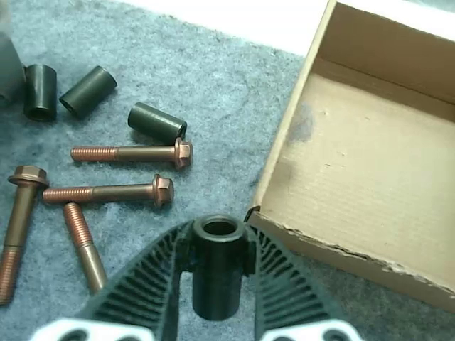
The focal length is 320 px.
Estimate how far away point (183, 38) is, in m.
0.247
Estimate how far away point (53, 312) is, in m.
0.168
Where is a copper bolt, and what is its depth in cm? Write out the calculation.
Location: (179, 154)
Endpoints: (71, 153), (192, 153)
Span in pixels = 192 − 71 = 121 px
Real span ≈ 7.4 cm
Depth = focal length × real span / span in pixels = 320 × 7.4 / 121 = 19.6 cm
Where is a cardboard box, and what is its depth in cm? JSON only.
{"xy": [356, 195], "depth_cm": 20.5}
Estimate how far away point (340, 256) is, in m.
0.150
